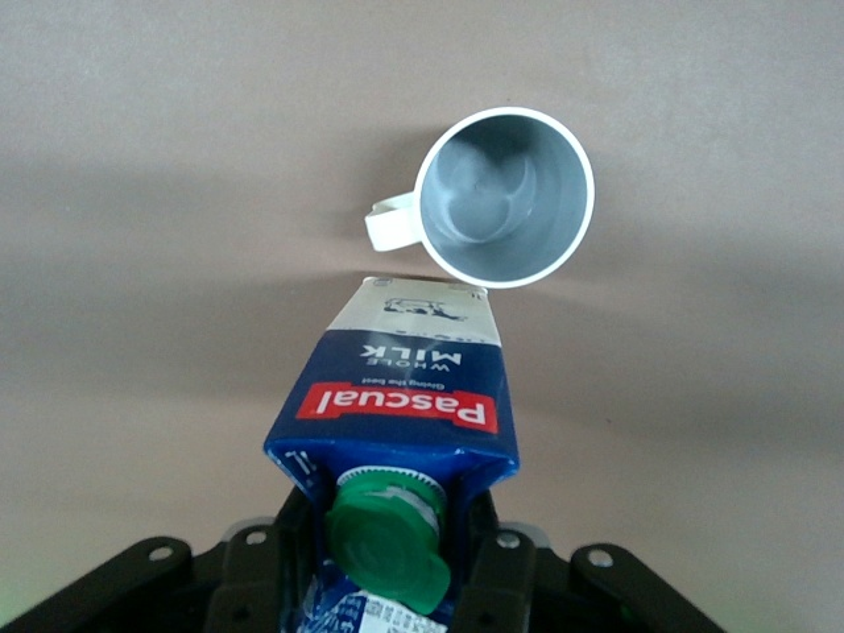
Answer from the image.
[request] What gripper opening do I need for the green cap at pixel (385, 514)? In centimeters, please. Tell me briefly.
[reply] About 2.9 centimetres across.
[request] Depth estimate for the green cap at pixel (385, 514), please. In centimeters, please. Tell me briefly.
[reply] Depth: 12.3 centimetres.
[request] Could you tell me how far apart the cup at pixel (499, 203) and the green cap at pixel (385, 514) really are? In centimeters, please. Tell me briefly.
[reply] roughly 23.6 centimetres
